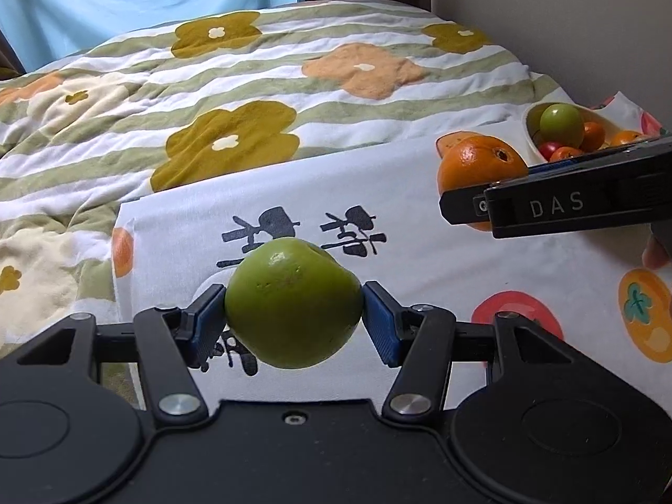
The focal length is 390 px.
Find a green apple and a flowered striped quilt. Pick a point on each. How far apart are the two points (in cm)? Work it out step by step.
Green apple: at (294, 304), depth: about 12.4 cm
Flowered striped quilt: at (6, 183), depth: about 66.4 cm
Offset in the image plane: about 61.7 cm
Depth offset = 66.4 - 12.4 = 54.0 cm
Straight-line distance = sqrt(offset in the image plane^2 + depth offset^2) = sqrt(61.7^2 + 54.0^2) = 82.0 cm
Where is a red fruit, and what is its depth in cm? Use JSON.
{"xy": [548, 148], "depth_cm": 34.4}
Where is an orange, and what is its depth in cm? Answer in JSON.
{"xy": [481, 159], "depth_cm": 19.0}
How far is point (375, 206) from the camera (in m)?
0.33
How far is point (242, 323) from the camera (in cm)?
12.9
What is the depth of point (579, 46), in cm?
84.5
